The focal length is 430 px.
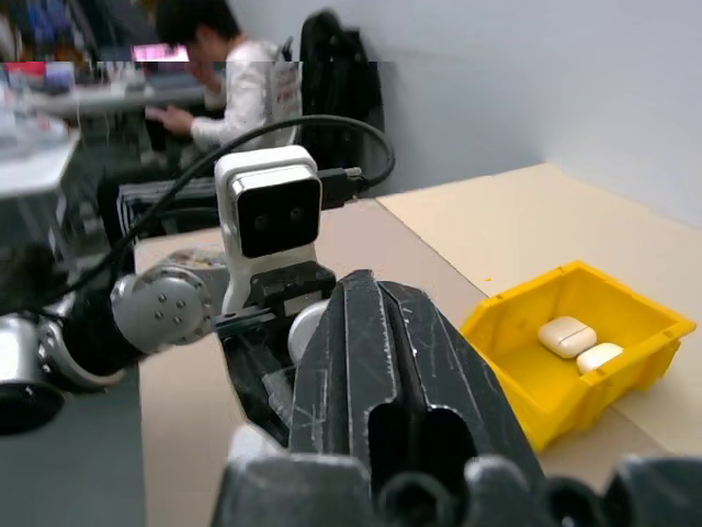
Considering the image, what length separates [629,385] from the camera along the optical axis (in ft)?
1.189

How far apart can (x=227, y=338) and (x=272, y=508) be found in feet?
0.505

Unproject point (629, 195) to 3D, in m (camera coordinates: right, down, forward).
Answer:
(0.466, -0.110, 0.705)

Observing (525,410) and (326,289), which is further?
(525,410)

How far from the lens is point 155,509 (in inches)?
12.30

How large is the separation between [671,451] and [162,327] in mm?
389

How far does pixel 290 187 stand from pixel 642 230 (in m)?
0.650

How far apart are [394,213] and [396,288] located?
2.027ft

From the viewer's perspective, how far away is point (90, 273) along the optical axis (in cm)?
26.8

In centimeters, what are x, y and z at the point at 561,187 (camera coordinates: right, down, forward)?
(38.9, -13.7, 77.8)

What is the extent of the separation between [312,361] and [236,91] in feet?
4.204

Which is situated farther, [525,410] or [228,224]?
[525,410]

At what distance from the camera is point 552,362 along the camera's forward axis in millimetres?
409

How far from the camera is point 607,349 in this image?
0.395 m

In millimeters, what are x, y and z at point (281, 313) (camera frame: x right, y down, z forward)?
(-29, 23, 197)

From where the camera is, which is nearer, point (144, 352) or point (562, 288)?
point (144, 352)

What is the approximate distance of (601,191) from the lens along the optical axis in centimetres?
75.5

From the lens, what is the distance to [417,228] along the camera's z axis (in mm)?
645

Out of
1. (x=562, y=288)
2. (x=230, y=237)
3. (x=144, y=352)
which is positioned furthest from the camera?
(x=562, y=288)

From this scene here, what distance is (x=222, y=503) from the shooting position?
45 millimetres

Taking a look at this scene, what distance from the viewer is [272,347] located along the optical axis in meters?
0.196

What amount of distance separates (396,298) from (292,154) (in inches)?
5.51

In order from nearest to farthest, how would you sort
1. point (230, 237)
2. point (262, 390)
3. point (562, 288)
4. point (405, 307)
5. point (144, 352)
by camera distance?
point (405, 307), point (262, 390), point (230, 237), point (144, 352), point (562, 288)
